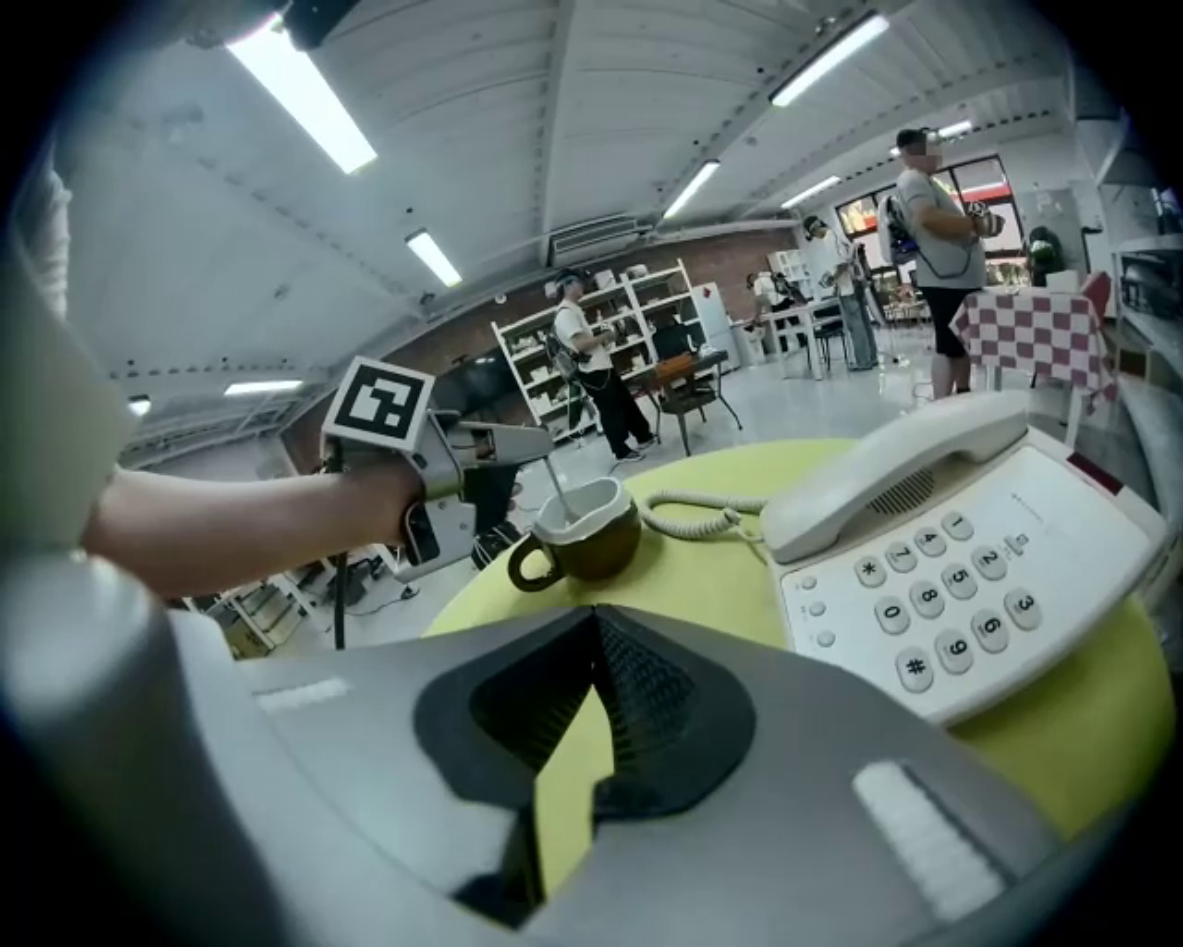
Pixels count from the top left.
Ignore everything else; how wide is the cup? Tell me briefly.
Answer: Something like 12.0 centimetres.
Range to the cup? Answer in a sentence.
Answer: It's about 22.4 centimetres away.
